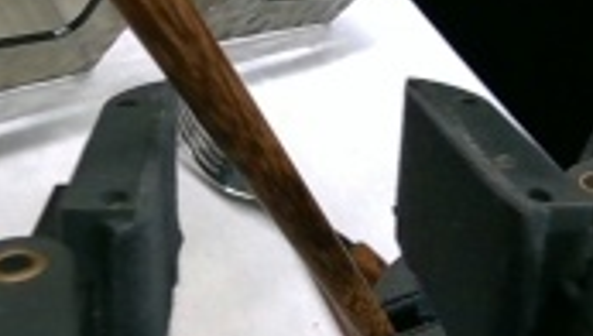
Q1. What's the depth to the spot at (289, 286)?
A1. 292 millimetres

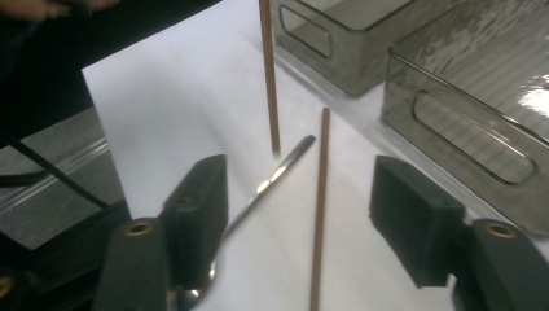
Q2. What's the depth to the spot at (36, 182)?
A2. 1150 millimetres

